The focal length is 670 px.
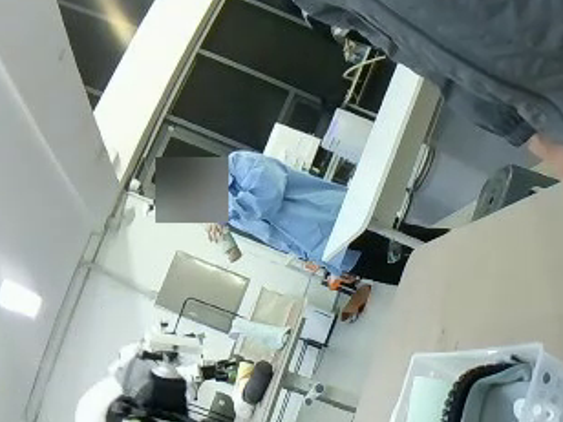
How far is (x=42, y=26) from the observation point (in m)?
3.905

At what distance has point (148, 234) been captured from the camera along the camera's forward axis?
260.69 inches

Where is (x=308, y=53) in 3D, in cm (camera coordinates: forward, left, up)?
(670.2, -23.7, 160.7)

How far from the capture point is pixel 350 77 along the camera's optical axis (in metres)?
6.726

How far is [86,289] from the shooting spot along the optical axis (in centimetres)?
639.3

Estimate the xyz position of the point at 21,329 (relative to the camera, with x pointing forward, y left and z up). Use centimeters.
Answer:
(526.4, 220.4, -92.4)

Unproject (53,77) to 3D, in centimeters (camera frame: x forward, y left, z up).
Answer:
(439.0, 157.5, 93.5)

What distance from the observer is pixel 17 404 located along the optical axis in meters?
5.644

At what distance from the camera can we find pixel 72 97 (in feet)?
16.099

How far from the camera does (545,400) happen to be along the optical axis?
0.425m

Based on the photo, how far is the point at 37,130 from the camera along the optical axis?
4.428 meters

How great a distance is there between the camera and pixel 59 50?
4298 mm
